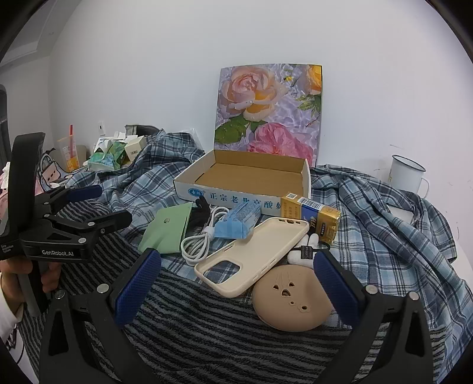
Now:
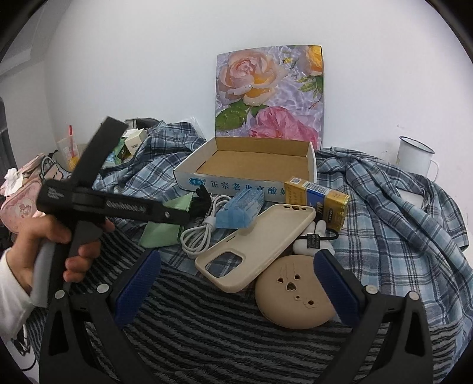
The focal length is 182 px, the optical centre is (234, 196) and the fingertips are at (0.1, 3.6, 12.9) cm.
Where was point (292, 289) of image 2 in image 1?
[287, 295]
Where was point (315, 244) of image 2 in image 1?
[308, 255]
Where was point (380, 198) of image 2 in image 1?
[370, 214]
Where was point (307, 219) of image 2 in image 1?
[301, 231]
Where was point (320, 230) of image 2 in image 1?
[313, 242]
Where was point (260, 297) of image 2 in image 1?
[257, 303]
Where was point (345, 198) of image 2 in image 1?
[337, 213]
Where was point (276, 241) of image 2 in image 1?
[272, 251]
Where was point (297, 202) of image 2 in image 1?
[292, 216]
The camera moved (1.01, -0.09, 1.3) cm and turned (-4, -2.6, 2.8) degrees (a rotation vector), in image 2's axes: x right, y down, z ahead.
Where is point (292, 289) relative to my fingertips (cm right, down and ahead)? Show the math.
In image 1: (287, 295)
Lens distortion: too large to triangulate
Estimated depth ≈ 14.3 cm
Right of the camera ≈ 5.3 cm
Down from the camera ≈ 8.4 cm
From the fingertips = (right, down, depth) − fingertips = (5.3, 8.4, 14.3) − (0.1, 3.6, 12.9) = (5.2, 4.8, 1.4) cm
Between the fingers? no
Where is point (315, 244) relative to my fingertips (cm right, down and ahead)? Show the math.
In image 1: (308, 255)
Lens distortion: too large to triangulate
Estimated depth ≈ 16.9 cm
Right of the camera ≈ 8.3 cm
Down from the camera ≈ 4.9 cm
From the fingertips = (right, down, depth) − fingertips = (8.3, 4.9, 16.9) − (0.1, 3.6, 12.9) = (8.2, 1.3, 4.0) cm
Between the fingers? no
